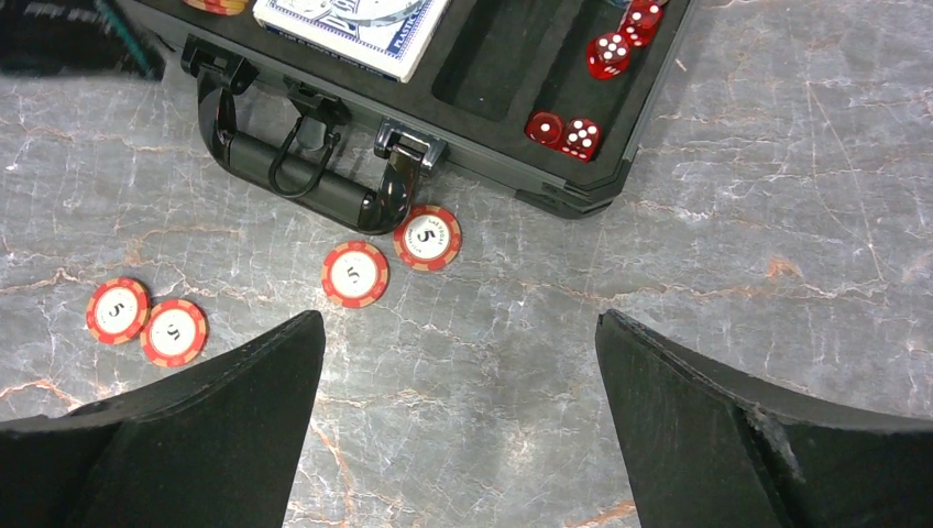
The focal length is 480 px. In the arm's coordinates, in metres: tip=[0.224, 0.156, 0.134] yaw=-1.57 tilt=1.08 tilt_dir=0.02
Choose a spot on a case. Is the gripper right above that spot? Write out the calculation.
Case: at (500, 72)
Spot straight below the gripper: (471, 336)
Gap right in the image ≈ 0.018 m
Gap up in the image ≈ 0.145 m
Image right, in the arm's axes = (cos(yaw), sin(yaw)) = (cos(-1.57), sin(-1.57)) = (0.001, -1.000)
Image up, in the arm's axes = (-sin(yaw), cos(yaw)) = (1.000, 0.001)
Move = gap right × image right + gap up × image up = 0.018 × (0.001, -1.000) + 0.145 × (1.000, 0.001) = (0.145, -0.018) m
Goal = tip + move = (0.224, 0.156) + (0.145, -0.018) = (0.369, 0.138) m
Length of the move = √(0.145² + (-0.018)²) = 0.146 m
Lined up (within 0.02 m)? 0.146 ≥ 0.02, so no
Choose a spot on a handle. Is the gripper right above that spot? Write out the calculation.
Handle: at (361, 208)
Spot straight below the gripper: (471, 336)
Gap right in the image ≈ -0.060 m
Gap up in the image ≈ 0.070 m
Image right, in the arm's axes = (cos(yaw), sin(yaw)) = (cos(-1.57), sin(-1.57)) = (0.001, -1.000)
Image up, in the arm's axes = (-sin(yaw), cos(yaw)) = (1.000, 0.001)
Move = gap right × image right + gap up × image up = -0.060 × (0.001, -1.000) + 0.070 × (1.000, 0.001) = (0.070, 0.060) m
Goal = tip + move = (0.224, 0.156) + (0.070, 0.060) = (0.294, 0.216) m
Length of the move = √(0.070² + 0.060²) = 0.092 m
Lined up (within 0.02 m)? 0.092 ≥ 0.02, so no
